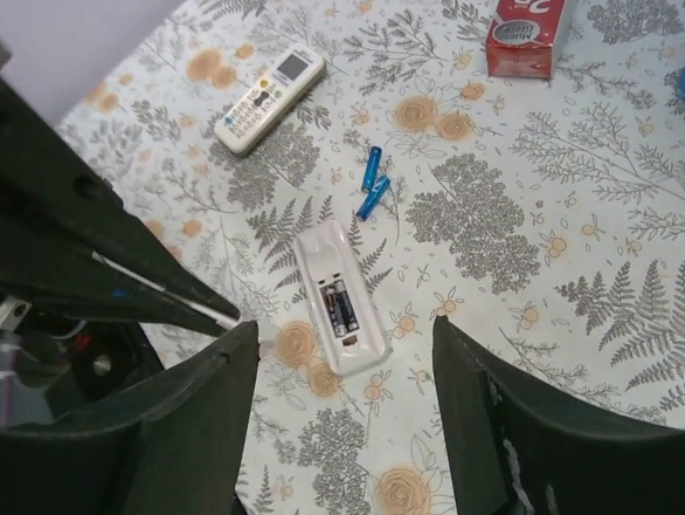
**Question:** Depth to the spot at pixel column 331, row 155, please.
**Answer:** 45 centimetres

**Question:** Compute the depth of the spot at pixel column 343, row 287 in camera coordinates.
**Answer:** 38 centimetres

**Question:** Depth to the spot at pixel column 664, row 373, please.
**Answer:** 30 centimetres

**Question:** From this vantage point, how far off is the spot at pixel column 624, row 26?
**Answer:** 39 centimetres

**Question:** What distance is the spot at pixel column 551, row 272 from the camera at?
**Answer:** 34 centimetres

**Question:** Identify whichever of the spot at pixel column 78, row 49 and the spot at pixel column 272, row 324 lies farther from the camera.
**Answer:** the spot at pixel column 78, row 49

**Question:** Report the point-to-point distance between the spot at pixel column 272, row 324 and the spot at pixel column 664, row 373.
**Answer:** 30 centimetres

